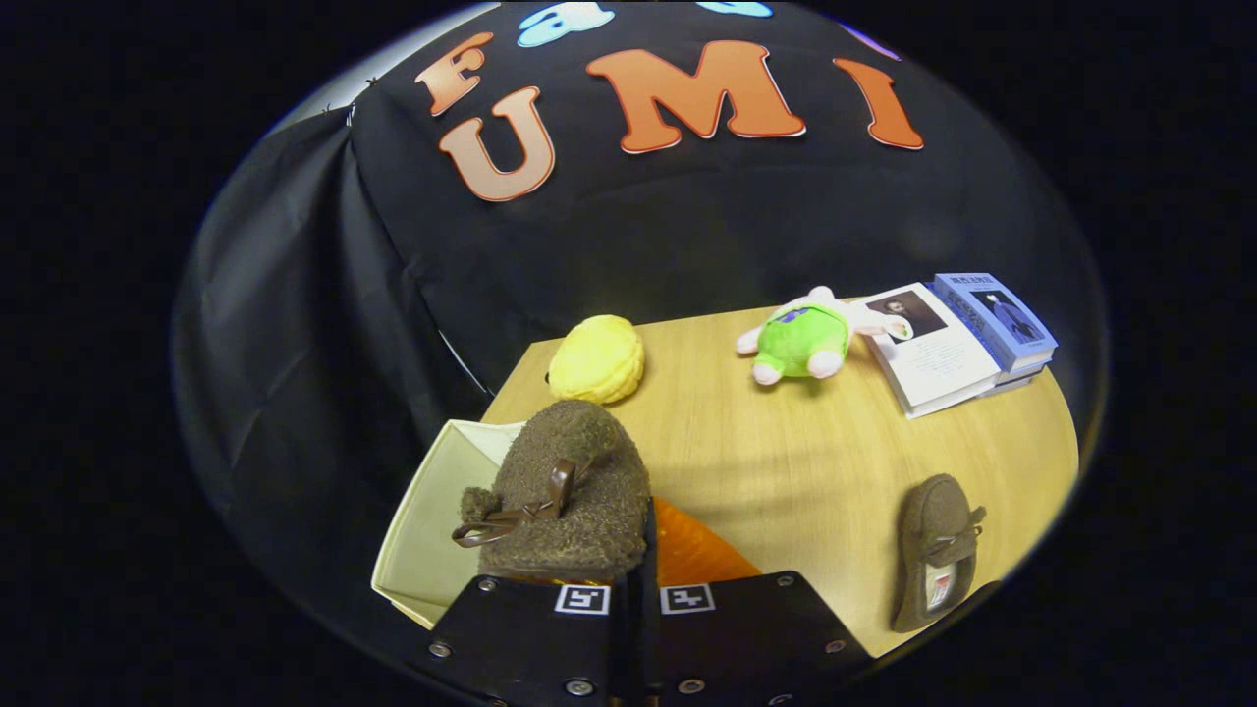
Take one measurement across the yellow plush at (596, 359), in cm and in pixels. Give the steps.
Real size ≈ 14.3 cm
Endpoints: (552, 359), (643, 359)
Size in the image = 643 - 552 = 91 px
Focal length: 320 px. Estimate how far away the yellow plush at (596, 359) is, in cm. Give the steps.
Depth = focal length * real size / size in the image = 320 * 14.3 / 91 = 50.3 cm
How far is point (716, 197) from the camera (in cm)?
53.6
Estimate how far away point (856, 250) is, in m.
0.534
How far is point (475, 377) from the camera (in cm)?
98.4
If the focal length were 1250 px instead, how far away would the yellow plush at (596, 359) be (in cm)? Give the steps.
Depth = focal length * real size / size in the image = 1250 * 14.3 / 91 = 196.4 cm
